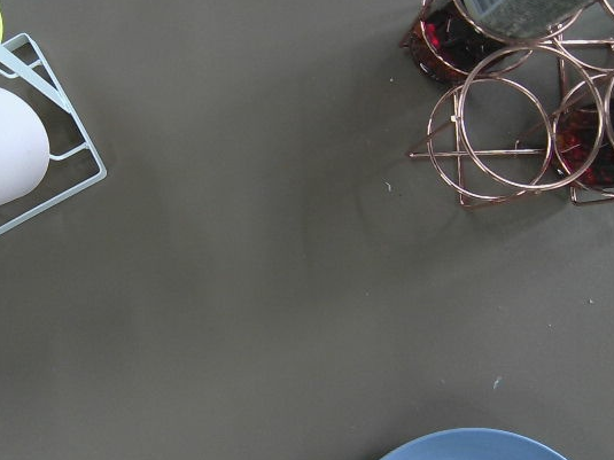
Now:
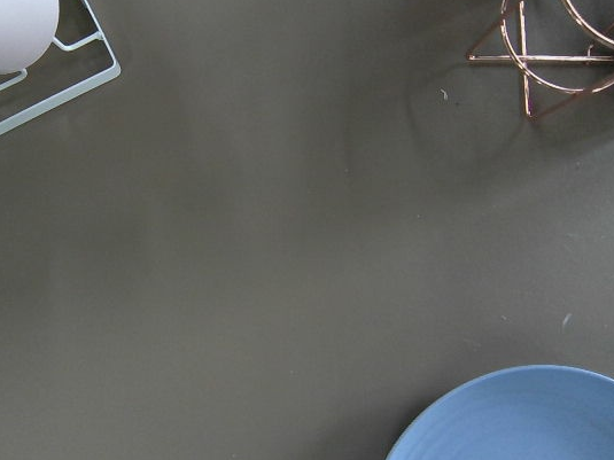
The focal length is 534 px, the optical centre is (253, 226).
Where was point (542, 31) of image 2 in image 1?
[475, 128]
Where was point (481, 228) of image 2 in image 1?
[422, 304]
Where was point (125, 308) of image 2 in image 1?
[117, 380]
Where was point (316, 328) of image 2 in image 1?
[280, 394]
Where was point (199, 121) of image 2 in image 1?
[175, 216]
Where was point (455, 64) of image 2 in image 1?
[397, 160]
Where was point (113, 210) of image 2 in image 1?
[103, 296]
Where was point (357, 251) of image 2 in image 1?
[315, 327]
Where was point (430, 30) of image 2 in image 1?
[376, 130]
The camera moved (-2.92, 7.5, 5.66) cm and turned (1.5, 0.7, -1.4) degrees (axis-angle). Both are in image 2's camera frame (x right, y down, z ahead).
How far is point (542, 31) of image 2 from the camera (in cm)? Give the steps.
In image 1: (475, 128)
Lens distortion: small
Corrected for the turn = (475, 128) rotated by (-1.5, -0.7, 1.4) degrees = (469, 148)
Shift in y = 148 - 31 = 117 px
Pixels from centre = 148 - 226 = -78 px
Depth = (focal length · move down - pixels from centre · move ahead) / shift = (534 · 7.5 - (-78) · 5.66) / 117 = (4005 - (-441.48)) / 117 = 4446.48 / 117 = 38.0 cm
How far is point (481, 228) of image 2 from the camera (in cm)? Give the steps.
In image 1: (422, 304)
Lens distortion: small
Corrected for the turn = (422, 304) rotated by (-1.5, -0.7, 1.4) degrees = (413, 322)
Shift in y = 322 - 228 = 94 px
Pixels from centre = 322 - 226 = 96 px
Depth = (focal length · move down - pixels from centre · move ahead) / shift = (534 · 7.5 - 96 · 5.66) / 94 = (4005 - 543.36) / 94 = 3461.64 / 94 = 36.8 cm
